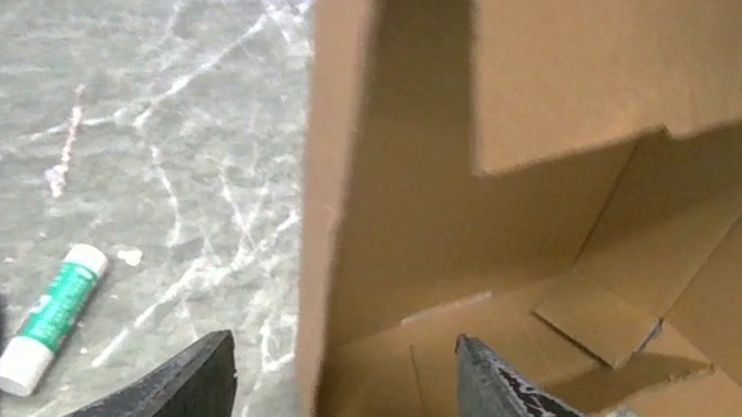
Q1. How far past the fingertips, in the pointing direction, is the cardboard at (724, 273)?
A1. 125 millimeters.

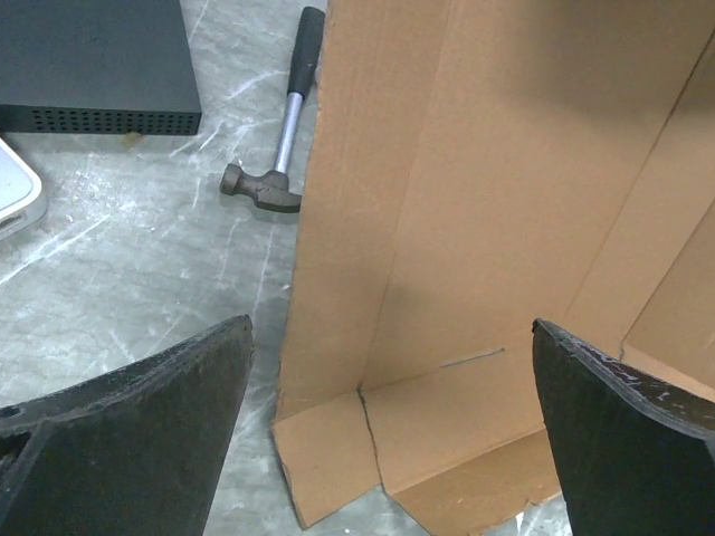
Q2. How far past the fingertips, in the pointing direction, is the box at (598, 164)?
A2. 151 millimeters.

